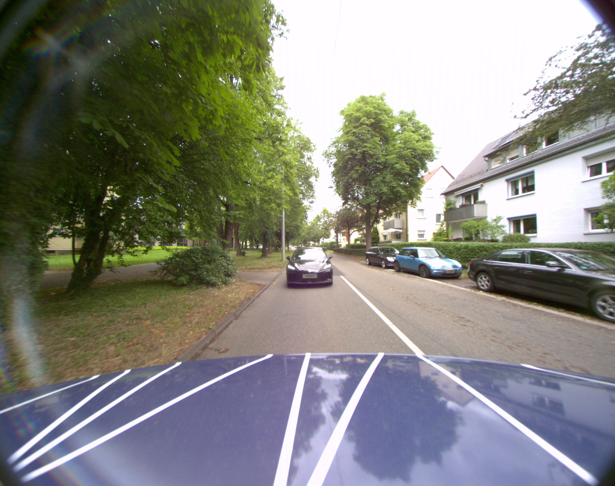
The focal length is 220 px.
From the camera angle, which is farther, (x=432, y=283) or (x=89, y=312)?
(x=432, y=283)

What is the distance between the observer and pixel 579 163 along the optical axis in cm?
1202

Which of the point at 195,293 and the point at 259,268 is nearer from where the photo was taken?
the point at 195,293

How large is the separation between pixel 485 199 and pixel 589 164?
597cm

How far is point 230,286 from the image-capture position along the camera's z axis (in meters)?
8.01

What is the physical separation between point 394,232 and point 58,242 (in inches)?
1641

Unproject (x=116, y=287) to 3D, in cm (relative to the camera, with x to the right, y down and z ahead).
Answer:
(-718, 156, 807)

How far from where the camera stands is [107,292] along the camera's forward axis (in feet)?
22.8

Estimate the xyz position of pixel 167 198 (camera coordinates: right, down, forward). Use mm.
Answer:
(-4262, -1427, 6501)

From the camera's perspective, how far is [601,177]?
11.4m

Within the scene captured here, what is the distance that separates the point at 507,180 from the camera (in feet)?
51.8

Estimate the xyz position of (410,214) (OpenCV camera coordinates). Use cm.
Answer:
(1363, -409, 2907)

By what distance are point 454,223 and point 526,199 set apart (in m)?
6.48

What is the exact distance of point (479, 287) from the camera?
23.0ft

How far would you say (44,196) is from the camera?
298cm

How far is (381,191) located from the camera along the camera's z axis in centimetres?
1944

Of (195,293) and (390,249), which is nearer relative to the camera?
(195,293)

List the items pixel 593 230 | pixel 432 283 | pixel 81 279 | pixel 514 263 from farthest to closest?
pixel 593 230 → pixel 432 283 → pixel 514 263 → pixel 81 279

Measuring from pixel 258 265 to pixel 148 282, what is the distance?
26.6 ft

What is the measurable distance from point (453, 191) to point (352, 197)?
10815 millimetres

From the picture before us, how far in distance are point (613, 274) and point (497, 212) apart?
48.7ft

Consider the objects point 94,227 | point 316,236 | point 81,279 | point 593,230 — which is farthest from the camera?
point 316,236

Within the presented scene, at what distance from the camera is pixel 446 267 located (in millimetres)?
9365
